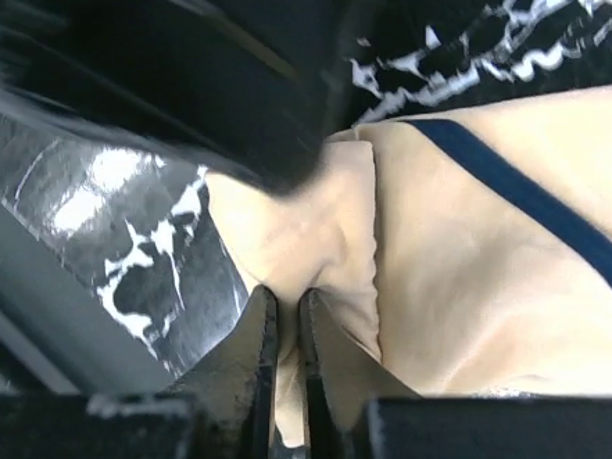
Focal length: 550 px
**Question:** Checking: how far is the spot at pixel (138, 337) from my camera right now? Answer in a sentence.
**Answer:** From the lens, the spot at pixel (138, 337) is about 17.0 centimeters away.

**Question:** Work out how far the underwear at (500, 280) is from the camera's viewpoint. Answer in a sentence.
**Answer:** The underwear at (500, 280) sits 14.2 centimeters from the camera.

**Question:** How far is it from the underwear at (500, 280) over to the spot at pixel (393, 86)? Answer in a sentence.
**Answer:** The distance of the underwear at (500, 280) from the spot at pixel (393, 86) is about 6.0 centimeters.

